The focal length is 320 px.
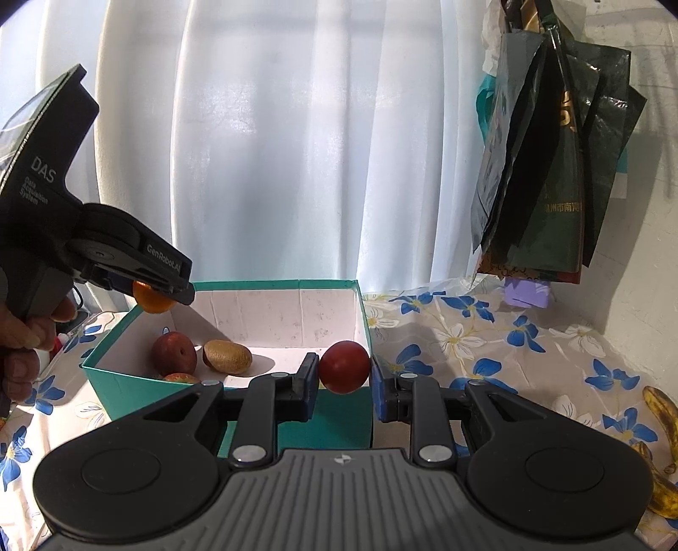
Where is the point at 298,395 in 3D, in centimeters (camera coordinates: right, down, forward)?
(-1.4, 3.4, 9.3)

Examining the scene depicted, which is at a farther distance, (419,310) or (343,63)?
(419,310)

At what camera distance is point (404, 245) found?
1.916 ft

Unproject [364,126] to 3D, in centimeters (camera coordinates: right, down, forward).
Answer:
(3.6, -27.1, 48.8)

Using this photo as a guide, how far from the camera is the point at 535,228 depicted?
35.5 centimetres

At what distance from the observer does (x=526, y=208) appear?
1.170 ft

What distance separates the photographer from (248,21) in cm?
35.9

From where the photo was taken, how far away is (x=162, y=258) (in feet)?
0.53

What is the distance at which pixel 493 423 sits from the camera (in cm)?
6.3

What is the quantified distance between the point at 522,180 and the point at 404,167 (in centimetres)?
23.1

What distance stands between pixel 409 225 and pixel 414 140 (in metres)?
0.16

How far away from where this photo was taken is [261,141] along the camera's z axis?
18.28 inches

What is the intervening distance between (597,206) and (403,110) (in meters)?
0.34

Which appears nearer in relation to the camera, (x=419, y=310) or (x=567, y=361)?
(x=567, y=361)

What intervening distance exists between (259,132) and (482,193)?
0.36 metres

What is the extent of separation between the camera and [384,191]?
537mm

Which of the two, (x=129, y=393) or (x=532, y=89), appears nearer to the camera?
(x=129, y=393)

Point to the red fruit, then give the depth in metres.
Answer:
[344,367], 0.128 metres
